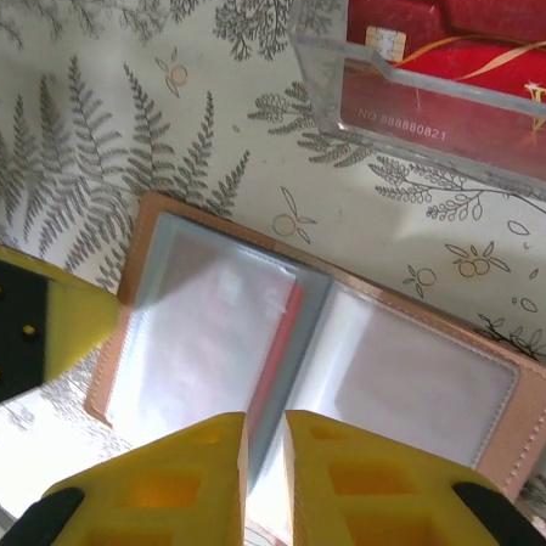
The leather cover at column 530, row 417 sits 0.13m from the camera.
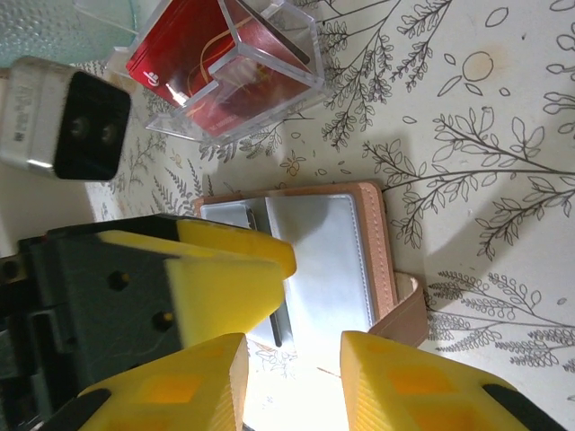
The wallet sits 0.16m from the camera.
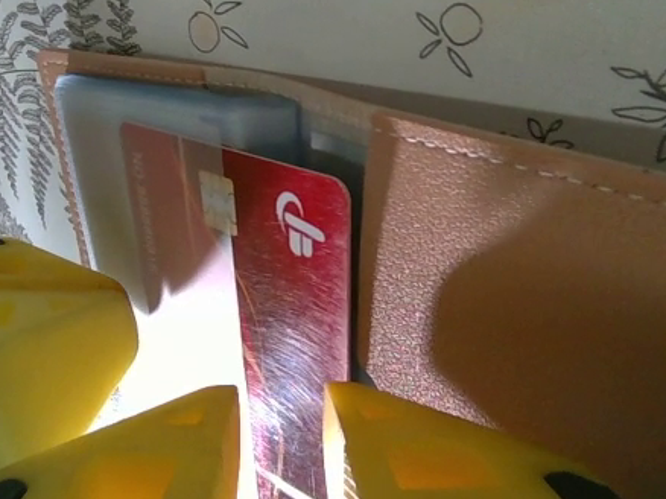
The card holder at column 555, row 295 sits 0.07m from the camera.
